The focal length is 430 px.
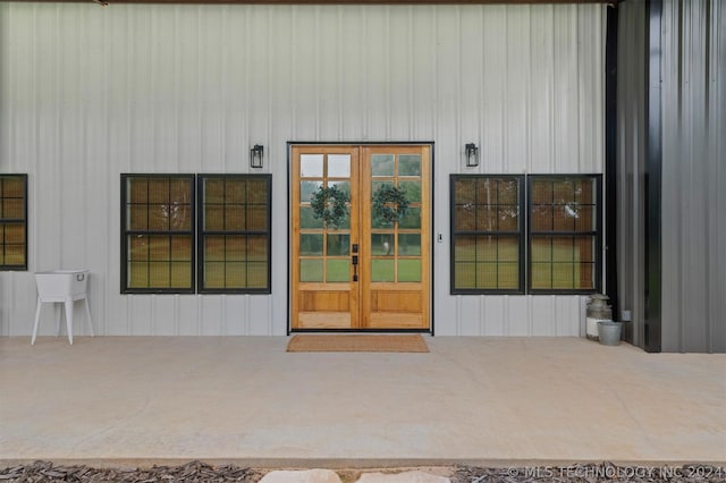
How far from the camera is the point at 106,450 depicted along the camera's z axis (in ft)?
7.88

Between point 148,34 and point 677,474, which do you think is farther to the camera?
point 148,34

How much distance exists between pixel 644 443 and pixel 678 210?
2882 mm

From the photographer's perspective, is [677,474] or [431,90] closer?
[677,474]

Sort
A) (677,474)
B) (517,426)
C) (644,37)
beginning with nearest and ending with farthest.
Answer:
(677,474) → (517,426) → (644,37)

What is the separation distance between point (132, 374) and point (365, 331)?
253 cm

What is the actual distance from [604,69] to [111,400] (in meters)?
6.05

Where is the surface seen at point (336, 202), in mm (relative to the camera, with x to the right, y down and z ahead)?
(-323, -475, 5191)

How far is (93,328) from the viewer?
5.16 m

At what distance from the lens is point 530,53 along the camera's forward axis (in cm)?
515

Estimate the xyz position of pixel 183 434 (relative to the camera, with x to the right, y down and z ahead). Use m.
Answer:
(-1.09, 1.17, 2.59)

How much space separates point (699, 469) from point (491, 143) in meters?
3.77

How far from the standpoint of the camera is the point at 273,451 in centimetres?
239

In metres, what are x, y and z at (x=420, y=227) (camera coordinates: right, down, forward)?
(0.70, -0.17, 5.24)

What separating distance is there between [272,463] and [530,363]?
271 cm

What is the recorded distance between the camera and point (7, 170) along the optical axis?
16.9 ft

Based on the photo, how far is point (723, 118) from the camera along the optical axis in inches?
171

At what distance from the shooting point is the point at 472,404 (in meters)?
3.07

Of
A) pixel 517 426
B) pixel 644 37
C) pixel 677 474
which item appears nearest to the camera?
pixel 677 474

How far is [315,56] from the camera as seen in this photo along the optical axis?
5.15 metres

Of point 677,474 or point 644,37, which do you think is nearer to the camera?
point 677,474

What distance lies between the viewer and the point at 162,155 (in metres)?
5.17

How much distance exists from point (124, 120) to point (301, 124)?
2.13 metres
